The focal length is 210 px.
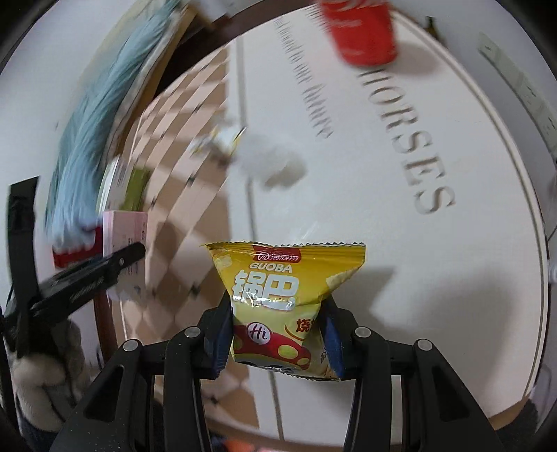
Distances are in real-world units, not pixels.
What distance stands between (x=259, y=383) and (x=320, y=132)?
21.6 cm

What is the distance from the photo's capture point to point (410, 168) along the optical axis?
0.406 feet

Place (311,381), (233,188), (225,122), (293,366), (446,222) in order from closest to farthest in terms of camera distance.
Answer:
(293,366), (446,222), (311,381), (233,188), (225,122)

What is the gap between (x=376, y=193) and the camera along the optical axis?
0.134m

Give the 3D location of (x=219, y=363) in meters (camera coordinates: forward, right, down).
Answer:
(0.067, -0.021, 0.047)

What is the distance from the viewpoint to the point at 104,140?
1.502 ft

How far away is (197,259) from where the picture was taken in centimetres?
20.0

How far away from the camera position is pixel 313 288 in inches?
3.38

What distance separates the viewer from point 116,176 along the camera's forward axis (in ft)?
0.773

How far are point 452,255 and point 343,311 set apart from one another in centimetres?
8.8

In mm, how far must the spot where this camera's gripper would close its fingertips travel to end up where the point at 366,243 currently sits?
66

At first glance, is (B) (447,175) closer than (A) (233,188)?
Yes

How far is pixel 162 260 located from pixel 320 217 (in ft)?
0.622

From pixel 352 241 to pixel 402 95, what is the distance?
134 mm

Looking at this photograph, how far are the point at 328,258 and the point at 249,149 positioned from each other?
5.59 inches

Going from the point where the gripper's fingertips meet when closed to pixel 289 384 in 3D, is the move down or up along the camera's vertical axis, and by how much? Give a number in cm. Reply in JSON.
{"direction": "down", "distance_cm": 8.0}

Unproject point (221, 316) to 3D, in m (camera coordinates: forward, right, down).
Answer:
(0.083, -0.023, 0.033)

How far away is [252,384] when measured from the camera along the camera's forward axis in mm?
154

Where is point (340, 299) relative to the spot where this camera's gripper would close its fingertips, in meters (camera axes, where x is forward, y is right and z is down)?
(0.006, 0.041, 0.006)

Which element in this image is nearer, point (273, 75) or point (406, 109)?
point (406, 109)

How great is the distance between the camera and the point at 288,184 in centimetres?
16.5

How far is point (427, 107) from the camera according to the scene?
0.118m

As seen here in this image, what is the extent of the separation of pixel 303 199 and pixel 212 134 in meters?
0.139

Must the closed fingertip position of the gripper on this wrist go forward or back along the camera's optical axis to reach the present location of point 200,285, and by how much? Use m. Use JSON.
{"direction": "forward", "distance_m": 0.065}

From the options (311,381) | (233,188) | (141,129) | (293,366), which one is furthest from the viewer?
(141,129)

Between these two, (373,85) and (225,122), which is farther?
(225,122)

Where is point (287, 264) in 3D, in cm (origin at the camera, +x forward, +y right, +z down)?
(9.4, 0.5, 1.2)
